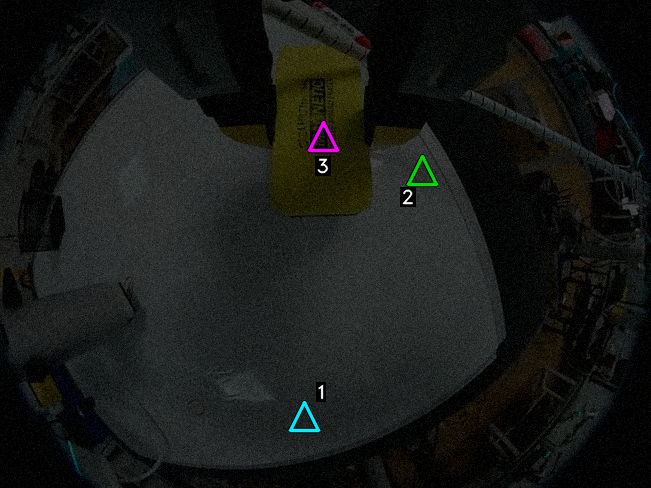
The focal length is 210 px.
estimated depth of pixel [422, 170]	17 cm.
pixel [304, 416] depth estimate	17 cm.
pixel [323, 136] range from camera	9 cm.
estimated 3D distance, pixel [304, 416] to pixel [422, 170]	27 cm.
